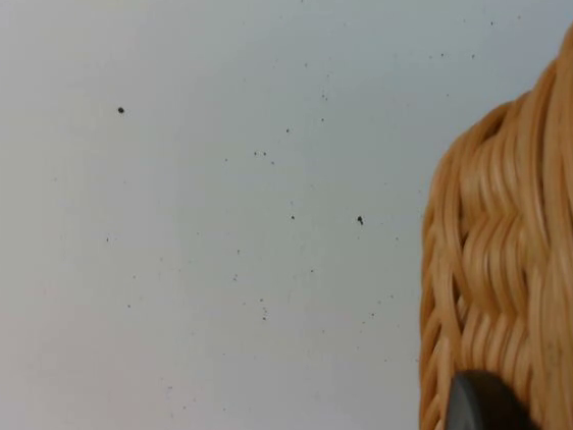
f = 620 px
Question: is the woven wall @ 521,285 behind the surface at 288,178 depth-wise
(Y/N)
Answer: N

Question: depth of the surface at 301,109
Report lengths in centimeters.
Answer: 27.6 cm

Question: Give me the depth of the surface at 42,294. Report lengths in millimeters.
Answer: 235 mm

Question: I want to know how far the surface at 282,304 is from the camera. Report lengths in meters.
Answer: 0.268 m

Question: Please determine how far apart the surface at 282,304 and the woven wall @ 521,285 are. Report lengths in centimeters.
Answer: 16.9 cm

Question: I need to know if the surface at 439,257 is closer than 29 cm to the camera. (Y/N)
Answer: Y

